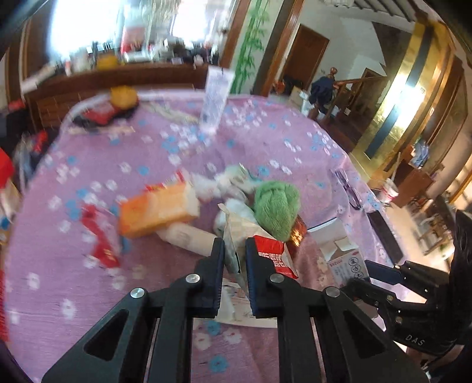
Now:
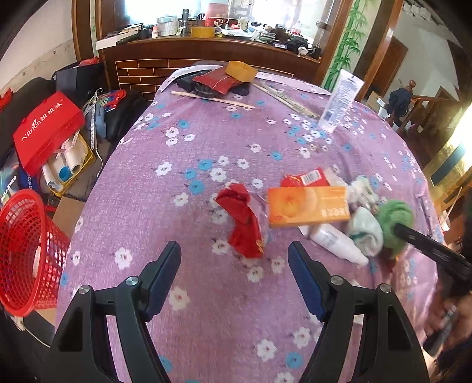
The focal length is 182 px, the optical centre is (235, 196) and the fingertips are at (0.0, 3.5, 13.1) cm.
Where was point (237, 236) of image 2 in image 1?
[97, 250]
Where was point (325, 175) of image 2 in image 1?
[183, 176]
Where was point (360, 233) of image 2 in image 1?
[222, 226]
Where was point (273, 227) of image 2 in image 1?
[129, 236]
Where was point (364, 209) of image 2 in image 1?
[234, 200]
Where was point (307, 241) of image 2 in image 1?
[169, 244]
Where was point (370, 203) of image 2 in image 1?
[245, 192]
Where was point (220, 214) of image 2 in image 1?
[89, 233]
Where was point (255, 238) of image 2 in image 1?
[105, 248]
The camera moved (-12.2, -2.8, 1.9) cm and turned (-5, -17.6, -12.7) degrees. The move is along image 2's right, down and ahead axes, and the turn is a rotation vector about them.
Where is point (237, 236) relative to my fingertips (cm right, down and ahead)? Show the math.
Same point in image 1: (97, 250)
Lens distortion: too large to triangulate
Estimated depth ≈ 20.1 cm
Right of the camera = (x − centre x) × depth / focal length = (237 − 235) × 20.1 / 182 = 0.2 cm
Down from the camera = (y − centre y) × depth / focal length = (236 − 196) × 20.1 / 182 = 4.4 cm
Offset = (right, down, depth) − fingertips = (0.2, 4.4, 20.1) − (0.0, 3.5, 13.1) = (0.2, 0.9, 7.0) cm
Between the fingers? no
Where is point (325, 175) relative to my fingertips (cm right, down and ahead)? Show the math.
Same point in image 1: (183, 176)
Lens distortion: too large to triangulate
Estimated depth ≈ 24.9 cm
Right of the camera ≈ 13.6 cm
Down from the camera ≈ -3.2 cm
Offset = (right, down, depth) − fingertips = (13.6, -3.2, 24.9) − (0.0, 3.5, 13.1) = (13.6, -6.7, 11.8) cm
Between the fingers? no
